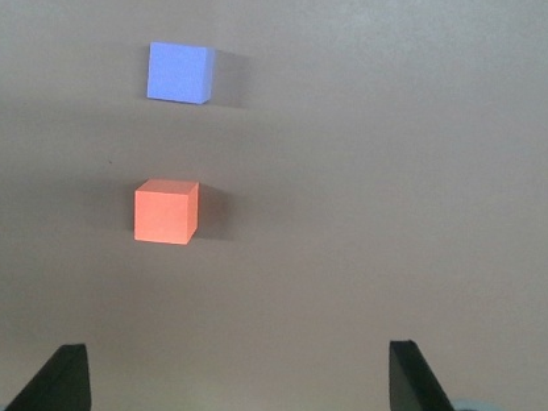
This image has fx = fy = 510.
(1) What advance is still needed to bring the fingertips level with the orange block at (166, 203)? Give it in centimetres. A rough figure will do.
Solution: 42 cm ahead.
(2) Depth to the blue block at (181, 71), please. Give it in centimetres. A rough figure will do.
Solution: Its depth is about 55 cm.
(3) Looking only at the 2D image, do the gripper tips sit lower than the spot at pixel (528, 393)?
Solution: No.
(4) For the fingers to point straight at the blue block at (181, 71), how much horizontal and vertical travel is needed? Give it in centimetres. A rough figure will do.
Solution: The offset is 8 cm to the left and 12 cm up.
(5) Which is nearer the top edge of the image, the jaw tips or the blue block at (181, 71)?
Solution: The blue block at (181, 71) is nearer the top of the image than the jaw tips.
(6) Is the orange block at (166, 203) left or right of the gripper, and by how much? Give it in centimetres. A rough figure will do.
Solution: My estimate is 11 cm to the left.
